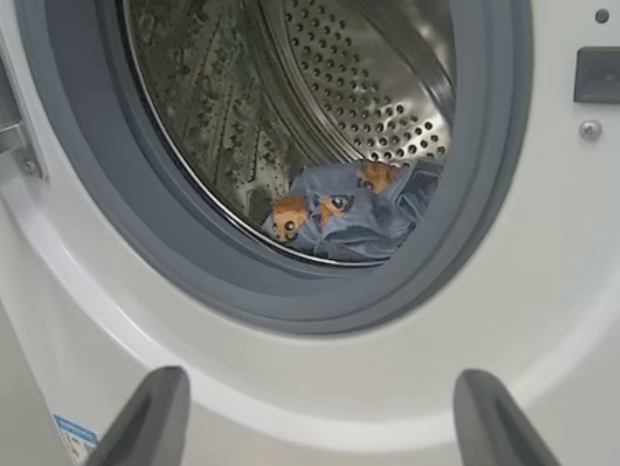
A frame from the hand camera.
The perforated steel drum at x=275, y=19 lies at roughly 68.1cm from the camera.
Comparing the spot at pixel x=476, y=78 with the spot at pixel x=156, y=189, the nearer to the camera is the spot at pixel x=476, y=78.
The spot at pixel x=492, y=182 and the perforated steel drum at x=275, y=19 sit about 43.5cm from each other.
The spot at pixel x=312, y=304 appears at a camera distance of 41.0cm.
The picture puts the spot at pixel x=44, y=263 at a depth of 51.5cm.
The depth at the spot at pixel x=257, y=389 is 47.2cm.
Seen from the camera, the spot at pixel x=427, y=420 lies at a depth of 38.9cm.
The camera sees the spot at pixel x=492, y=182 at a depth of 30.7cm.
